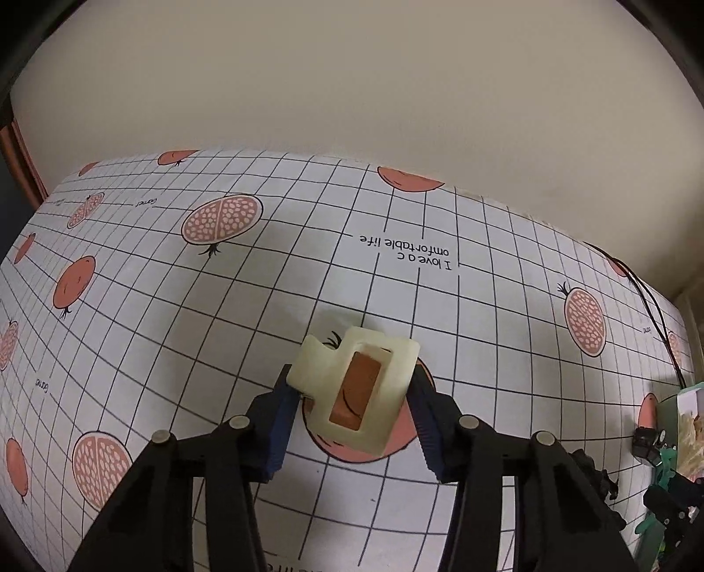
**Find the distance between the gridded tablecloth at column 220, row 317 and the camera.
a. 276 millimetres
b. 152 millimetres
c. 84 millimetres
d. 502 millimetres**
b

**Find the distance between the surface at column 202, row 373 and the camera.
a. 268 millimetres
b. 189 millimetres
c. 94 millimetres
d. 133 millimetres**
d

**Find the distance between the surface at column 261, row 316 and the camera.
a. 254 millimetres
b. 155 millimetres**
b

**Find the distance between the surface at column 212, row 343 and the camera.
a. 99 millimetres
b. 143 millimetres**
b

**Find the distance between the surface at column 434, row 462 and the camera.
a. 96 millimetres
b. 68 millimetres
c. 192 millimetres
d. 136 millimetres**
b

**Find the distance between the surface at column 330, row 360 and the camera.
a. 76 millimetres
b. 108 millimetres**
b

